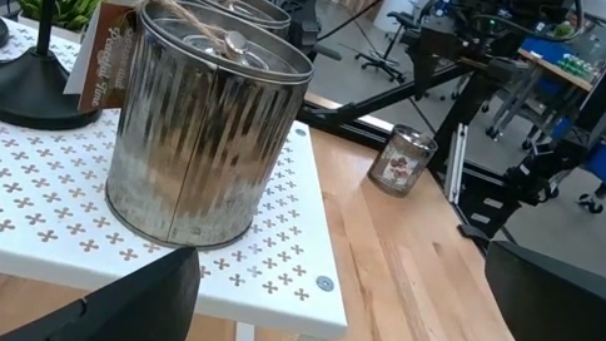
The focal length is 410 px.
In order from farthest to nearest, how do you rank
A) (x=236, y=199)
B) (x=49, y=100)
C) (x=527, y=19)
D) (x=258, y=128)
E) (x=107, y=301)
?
(x=527, y=19) > (x=49, y=100) > (x=236, y=199) > (x=258, y=128) > (x=107, y=301)

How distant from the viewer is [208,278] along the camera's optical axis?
0.586 ft

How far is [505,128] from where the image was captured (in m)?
4.411

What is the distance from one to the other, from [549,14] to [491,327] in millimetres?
398

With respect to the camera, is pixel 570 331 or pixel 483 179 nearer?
pixel 570 331

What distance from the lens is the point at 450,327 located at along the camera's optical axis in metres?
0.432

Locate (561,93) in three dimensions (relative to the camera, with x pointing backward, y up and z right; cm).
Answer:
(-380.4, 72.0, 242.4)

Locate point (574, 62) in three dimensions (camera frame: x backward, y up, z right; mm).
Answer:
(-3919, 1042, 2613)

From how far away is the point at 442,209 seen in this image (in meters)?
0.675

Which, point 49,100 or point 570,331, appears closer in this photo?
point 570,331

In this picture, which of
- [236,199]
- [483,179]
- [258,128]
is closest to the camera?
[258,128]

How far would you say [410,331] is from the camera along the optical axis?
1.320 ft

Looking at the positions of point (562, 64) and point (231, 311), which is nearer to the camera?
point (231, 311)

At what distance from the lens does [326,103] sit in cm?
80.9

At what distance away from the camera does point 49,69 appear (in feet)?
0.751

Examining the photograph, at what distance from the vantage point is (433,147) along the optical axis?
633 mm

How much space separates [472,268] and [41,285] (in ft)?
1.659

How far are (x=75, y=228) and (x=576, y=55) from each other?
16.105ft

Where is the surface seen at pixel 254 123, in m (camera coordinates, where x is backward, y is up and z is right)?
(-0.160, 0.018, -0.019)

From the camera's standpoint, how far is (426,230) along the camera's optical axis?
0.593 metres

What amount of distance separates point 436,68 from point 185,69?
1.871ft

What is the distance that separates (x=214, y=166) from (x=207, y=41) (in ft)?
0.169
